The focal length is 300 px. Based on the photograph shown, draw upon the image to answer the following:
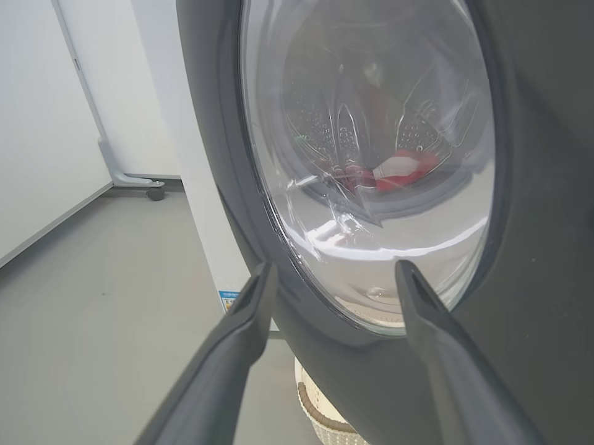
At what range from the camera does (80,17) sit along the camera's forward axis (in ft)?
2.447

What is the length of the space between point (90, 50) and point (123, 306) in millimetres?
631

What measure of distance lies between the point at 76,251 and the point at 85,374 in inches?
12.23

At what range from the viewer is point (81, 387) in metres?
0.469

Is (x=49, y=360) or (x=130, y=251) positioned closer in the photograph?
(x=49, y=360)

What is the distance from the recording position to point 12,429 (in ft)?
1.347

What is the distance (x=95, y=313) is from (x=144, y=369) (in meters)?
0.157

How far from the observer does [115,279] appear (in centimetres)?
64.7

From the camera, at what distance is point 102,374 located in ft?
1.606

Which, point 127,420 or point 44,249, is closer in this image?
point 127,420

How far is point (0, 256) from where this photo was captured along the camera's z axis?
667 millimetres

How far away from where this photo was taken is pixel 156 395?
0.473 metres

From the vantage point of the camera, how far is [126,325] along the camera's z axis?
0.564 m

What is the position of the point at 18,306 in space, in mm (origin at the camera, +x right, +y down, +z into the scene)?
(-499, 152, 568)

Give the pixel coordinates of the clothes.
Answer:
[398, 173]

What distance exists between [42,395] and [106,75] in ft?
2.374

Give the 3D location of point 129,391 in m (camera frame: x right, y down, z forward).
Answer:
(-0.256, 0.261, 0.473)
